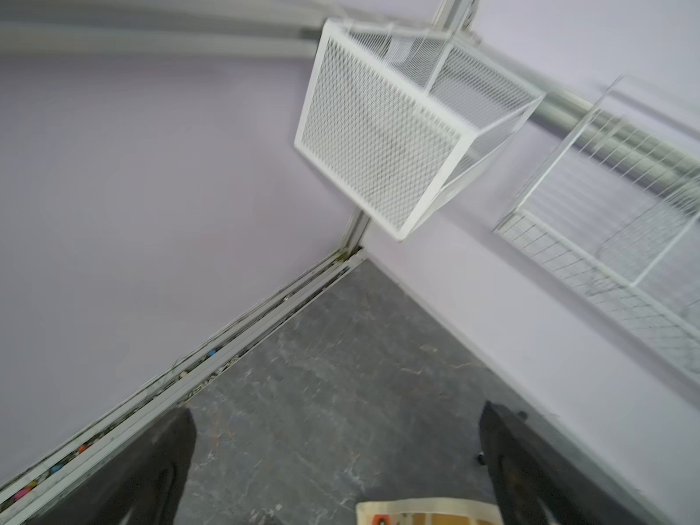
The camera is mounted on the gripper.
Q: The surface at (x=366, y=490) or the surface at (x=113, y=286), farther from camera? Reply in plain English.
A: I'd go with the surface at (x=366, y=490).
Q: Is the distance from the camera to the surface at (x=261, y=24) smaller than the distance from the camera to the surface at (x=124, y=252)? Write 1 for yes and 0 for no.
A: 1
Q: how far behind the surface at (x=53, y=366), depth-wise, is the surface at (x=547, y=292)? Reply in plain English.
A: The gap is 24.9 centimeters.
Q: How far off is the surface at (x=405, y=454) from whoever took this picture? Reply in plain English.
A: Somewhere near 42.9 centimeters.
